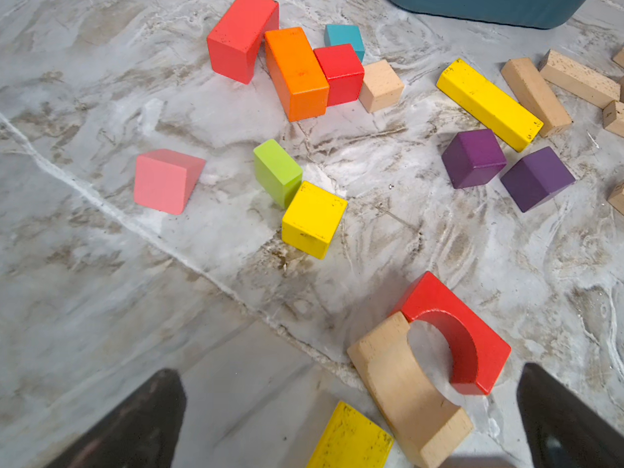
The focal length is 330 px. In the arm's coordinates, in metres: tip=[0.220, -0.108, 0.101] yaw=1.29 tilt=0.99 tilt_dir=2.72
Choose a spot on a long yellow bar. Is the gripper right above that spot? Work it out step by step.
Long yellow bar: at (488, 104)
Spot straight below the gripper: (314, 387)
Offset right in the image: about 0.132 m
Offset up in the image: about 0.192 m
Image right, in the arm's axes = (cos(yaw), sin(yaw)) = (cos(1.29), sin(1.29)) = (0.277, 0.961)
Image up, in the arm's axes = (-sin(yaw), cos(yaw)) = (-0.961, 0.277)
Move = offset right * image right + offset up * image up = 0.132 * (0.277, 0.961) + 0.192 * (-0.961, 0.277) = (-0.148, 0.180) m
New position = tip + move = (0.220, -0.108) + (-0.148, 0.180) = (0.072, 0.072) m
Length of the move = sqrt((-0.148)^2 + 0.180^2) = 0.233 m
Lined up (within 0.02 m)? 0.233 >= 0.02, so no
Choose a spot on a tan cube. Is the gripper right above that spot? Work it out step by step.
Tan cube: at (380, 85)
Spot straight below the gripper: (314, 387)
Offset right in the image: about 0.038 m
Offset up in the image: about 0.190 m
Image right, in the arm's axes = (cos(yaw), sin(yaw)) = (cos(1.29), sin(1.29)) = (0.277, 0.961)
Image up, in the arm's axes = (-sin(yaw), cos(yaw)) = (-0.961, 0.277)
Move = offset right * image right + offset up * image up = 0.038 * (0.277, 0.961) + 0.190 * (-0.961, 0.277) = (-0.172, 0.089) m
New position = tip + move = (0.220, -0.108) + (-0.172, 0.089) = (0.048, -0.019) m
Length of the move = sqrt((-0.172)^2 + 0.089^2) = 0.194 m
Lined up (within 0.02 m)? 0.194 >= 0.02, so no
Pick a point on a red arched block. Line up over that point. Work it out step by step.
Red arched block: at (241, 34)
Spot straight below the gripper: (314, 387)
Offset right in the image: about -0.066 m
Offset up in the image: about 0.205 m
Image right, in the arm's axes = (cos(yaw), sin(yaw)) = (cos(1.29), sin(1.29)) = (0.277, 0.961)
Image up, in the arm's axes = (-sin(yaw), cos(yaw)) = (-0.961, 0.277)
Move = offset right * image right + offset up * image up = -0.066 * (0.277, 0.961) + 0.205 * (-0.961, 0.277) = (-0.215, -0.007) m
New position = tip + move = (0.220, -0.108) + (-0.215, -0.007) = (0.005, -0.115) m
Length of the move = sqrt((-0.215)^2 + (-0.007)^2) = 0.215 m
Already lined up (within 0.02 m)? 0.215 >= 0.02, so no
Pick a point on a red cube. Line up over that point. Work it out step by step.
Red cube: at (340, 72)
Spot straight below the gripper: (314, 387)
Offset right in the image: about 0.005 m
Offset up in the image: about 0.185 m
Image right, in the arm's axes = (cos(yaw), sin(yaw)) = (cos(1.29), sin(1.29)) = (0.277, 0.961)
Image up, in the arm's axes = (-sin(yaw), cos(yaw)) = (-0.961, 0.277)
Move = offset right * image right + offset up * image up = 0.005 * (0.277, 0.961) + 0.185 * (-0.961, 0.277) = (-0.176, 0.056) m
New position = tip + move = (0.220, -0.108) + (-0.176, 0.056) = (0.044, -0.052) m
Length of the move = sqrt((-0.176)^2 + 0.056^2) = 0.185 m
Already lined up (within 0.02 m)? 0.185 >= 0.02, so no
